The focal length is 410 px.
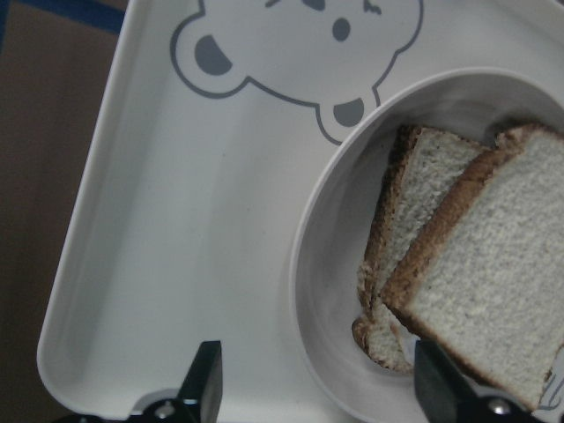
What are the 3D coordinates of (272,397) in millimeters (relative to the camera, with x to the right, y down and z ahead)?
(-7, 98, 215)

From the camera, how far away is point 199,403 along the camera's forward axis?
11.2 centimetres

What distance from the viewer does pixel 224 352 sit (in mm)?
141

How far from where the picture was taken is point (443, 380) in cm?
12.1

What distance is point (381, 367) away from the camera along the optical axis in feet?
0.708

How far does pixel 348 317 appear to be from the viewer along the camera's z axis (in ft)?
0.709

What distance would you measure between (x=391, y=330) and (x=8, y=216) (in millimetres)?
181

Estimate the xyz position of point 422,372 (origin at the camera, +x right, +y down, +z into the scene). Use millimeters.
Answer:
(43, 51, 129)

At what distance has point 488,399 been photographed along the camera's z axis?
0.352 feet

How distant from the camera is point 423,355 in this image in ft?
0.456

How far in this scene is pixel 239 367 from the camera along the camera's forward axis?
20.5 centimetres

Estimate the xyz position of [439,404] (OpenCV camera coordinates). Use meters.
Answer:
(0.046, 0.058, 0.121)

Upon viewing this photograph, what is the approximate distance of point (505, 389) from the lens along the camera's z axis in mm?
202
